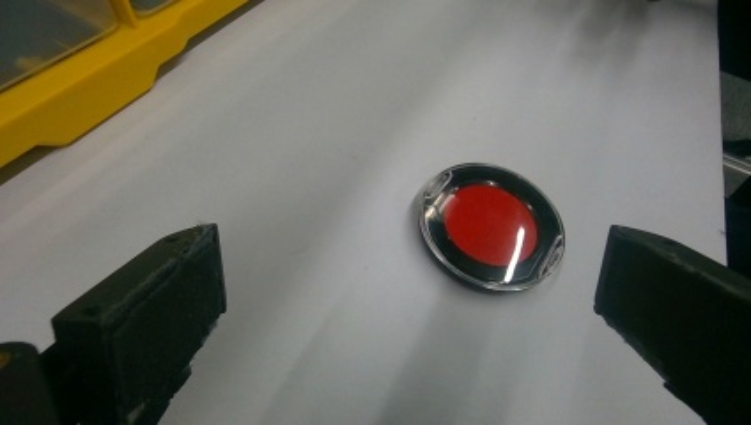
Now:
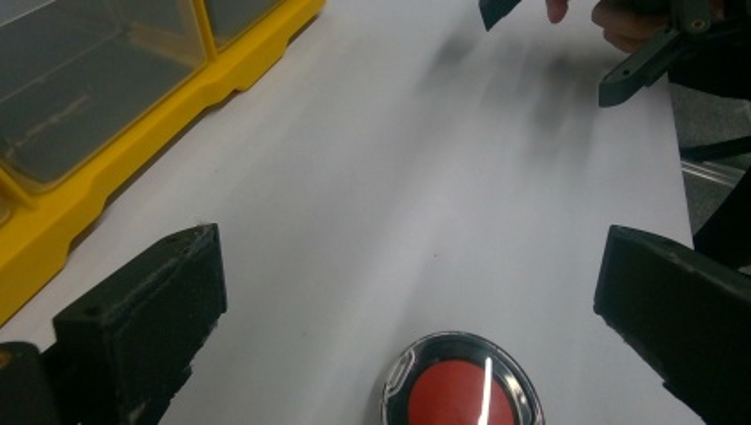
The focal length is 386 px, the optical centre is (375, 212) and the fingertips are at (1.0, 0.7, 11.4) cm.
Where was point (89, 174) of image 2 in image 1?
[179, 9]
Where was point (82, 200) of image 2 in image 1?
[171, 29]
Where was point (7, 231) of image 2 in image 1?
[112, 39]
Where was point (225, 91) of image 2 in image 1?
out of view
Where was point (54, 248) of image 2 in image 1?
[148, 64]
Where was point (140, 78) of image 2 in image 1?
out of view
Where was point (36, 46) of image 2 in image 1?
out of view
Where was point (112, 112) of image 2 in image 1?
out of view
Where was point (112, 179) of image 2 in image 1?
[195, 23]
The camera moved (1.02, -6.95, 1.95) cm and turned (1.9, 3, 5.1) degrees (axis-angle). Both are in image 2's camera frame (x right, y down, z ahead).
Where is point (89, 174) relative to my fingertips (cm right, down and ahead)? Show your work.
Same point in image 1: (179, 9)
Lens distortion: small
Corrected for the turn = (179, 9) rotated by (-1.9, -3, -5.1) degrees = (139, 39)
Disparity in y = 39 - 174 = -135 px
Pixels from centre = 39 - 212 = -173 px
Depth = (focal length * move down - pixels from centre * move ahead) / disparity = (386 * (-6.95) - (-173) * 1.95) / (-135) = (-2682.7 - (-337.35)) / (-135) = -2345.35 / (-135) = 17.4 cm
Right of the camera: about -13.1 cm
Down from the camera: about -1.7 cm
Offset = (right, down, depth) - fingertips = (-13.1, -1.7, 17.4) - (1.0, 0.7, 11.4) = (-14.1, -2.4, 6.0) cm
Between the fingers? no
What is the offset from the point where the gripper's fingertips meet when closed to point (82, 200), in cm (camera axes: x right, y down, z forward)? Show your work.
Same point in image 1: (171, 29)
Lens distortion: small
Corrected for the turn = (171, 29) rotated by (-1.9, -3, -5.1) degrees = (132, 59)
Disparity in y = 59 - 200 = -141 px
Pixels from centre = 59 - 212 = -153 px
Depth = (focal length * move down - pixels from centre * move ahead) / disparity = (386 * (-6.95) - (-153) * 1.95) / (-141) = (-2682.7 - (-298.35)) / (-141) = -2384.35 / (-141) = 16.9 cm
Right of the camera: about -13.0 cm
Down from the camera: about -0.5 cm
Offset = (right, down, depth) - fingertips = (-13.0, -0.5, 16.9) - (1.0, 0.7, 11.4) = (-14.0, -1.2, 5.5) cm
Between the fingers? no
